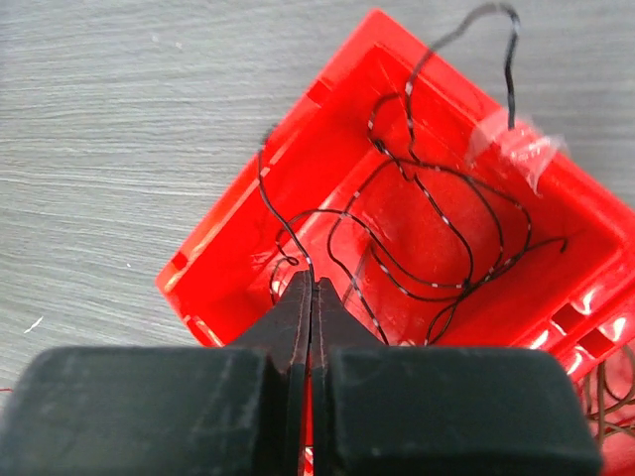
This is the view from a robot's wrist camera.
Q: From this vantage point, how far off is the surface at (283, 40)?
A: 22.9 cm.
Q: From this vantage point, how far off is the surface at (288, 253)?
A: 22.5 cm.
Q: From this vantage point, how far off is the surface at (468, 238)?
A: 19.5 cm.
